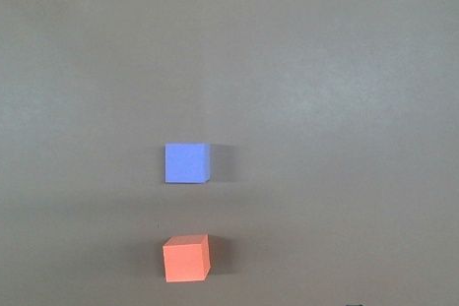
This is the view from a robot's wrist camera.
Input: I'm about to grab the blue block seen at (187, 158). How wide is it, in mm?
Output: 67 millimetres, roughly.
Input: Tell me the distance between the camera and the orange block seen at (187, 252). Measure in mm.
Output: It's about 601 millimetres away.
